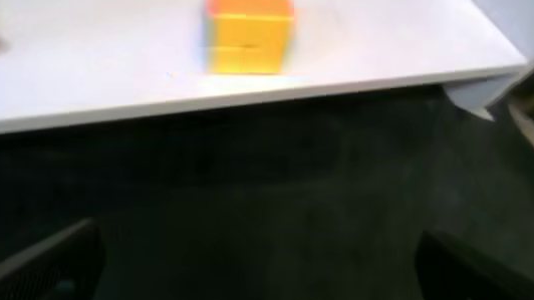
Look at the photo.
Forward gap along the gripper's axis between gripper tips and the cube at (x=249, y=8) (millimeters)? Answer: Something like 130 mm.
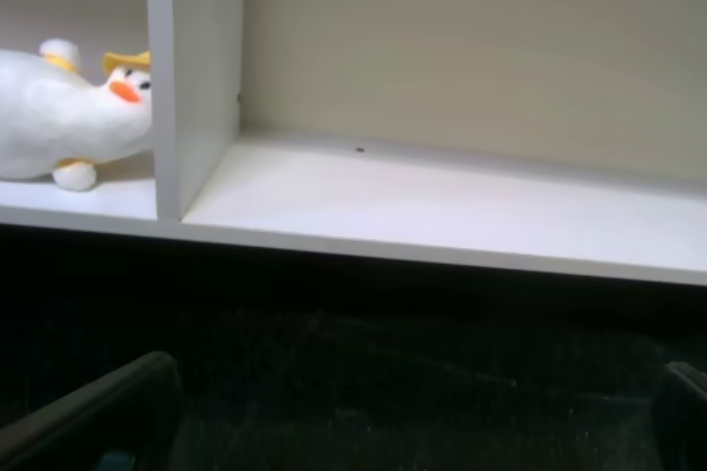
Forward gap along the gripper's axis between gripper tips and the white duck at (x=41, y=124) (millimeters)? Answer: Something like 205 mm.
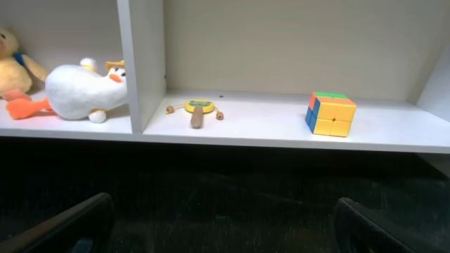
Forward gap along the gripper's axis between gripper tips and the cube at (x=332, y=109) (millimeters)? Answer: Something like 232 mm.
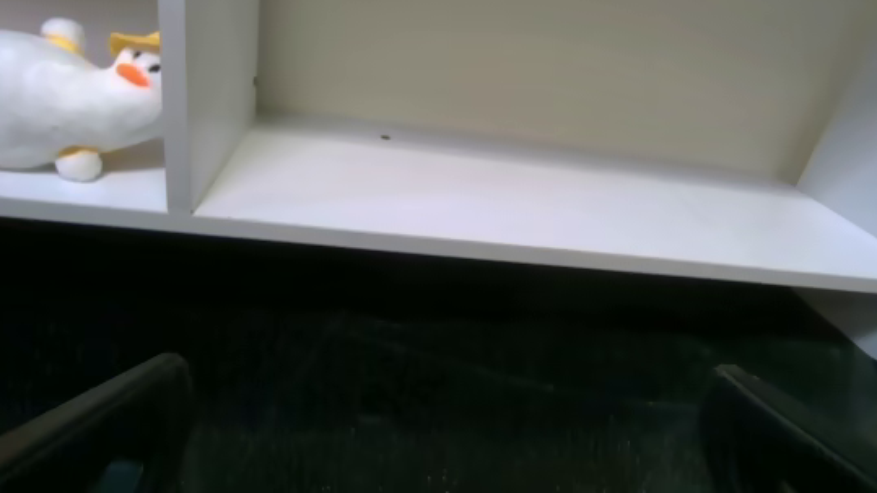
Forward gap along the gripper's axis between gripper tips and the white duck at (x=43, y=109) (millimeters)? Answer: Something like 205 mm.
